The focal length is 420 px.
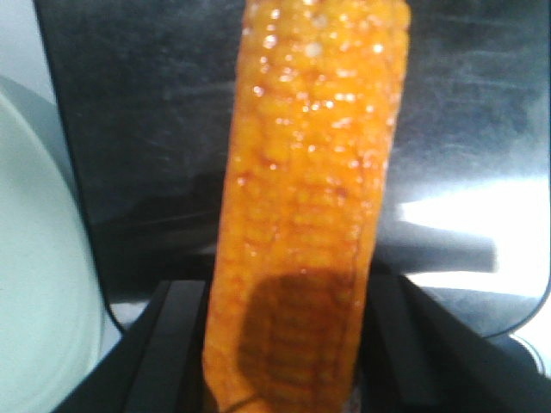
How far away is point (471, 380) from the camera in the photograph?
0.07 m

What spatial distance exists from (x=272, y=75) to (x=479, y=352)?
64 millimetres

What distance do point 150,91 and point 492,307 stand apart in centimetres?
11.7

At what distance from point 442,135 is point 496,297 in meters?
0.05

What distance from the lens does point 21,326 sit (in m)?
0.18

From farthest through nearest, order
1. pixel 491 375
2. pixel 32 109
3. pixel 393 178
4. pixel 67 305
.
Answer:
pixel 67 305 > pixel 32 109 > pixel 393 178 > pixel 491 375

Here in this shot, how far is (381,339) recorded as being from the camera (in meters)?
0.09

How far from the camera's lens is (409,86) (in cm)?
11.4

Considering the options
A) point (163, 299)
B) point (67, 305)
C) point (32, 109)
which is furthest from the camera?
point (67, 305)

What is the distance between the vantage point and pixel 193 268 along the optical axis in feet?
0.43

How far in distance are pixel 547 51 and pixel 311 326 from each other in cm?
9.2

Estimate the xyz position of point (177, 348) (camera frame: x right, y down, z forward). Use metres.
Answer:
(-0.019, 0.030, 0.084)

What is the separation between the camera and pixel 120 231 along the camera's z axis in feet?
0.43

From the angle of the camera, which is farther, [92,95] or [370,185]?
[92,95]

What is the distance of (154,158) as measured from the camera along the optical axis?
0.12 meters

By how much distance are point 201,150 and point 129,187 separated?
25mm

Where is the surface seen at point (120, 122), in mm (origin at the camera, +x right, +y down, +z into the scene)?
(-45, -22, 124)

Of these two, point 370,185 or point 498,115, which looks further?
point 498,115

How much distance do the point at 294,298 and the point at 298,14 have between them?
0.183 ft

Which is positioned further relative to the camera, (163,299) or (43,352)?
(43,352)

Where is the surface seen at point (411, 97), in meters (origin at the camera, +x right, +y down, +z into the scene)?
(0.037, -0.027, 0.115)

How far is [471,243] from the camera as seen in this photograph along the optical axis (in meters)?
0.12

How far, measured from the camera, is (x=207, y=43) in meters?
0.12
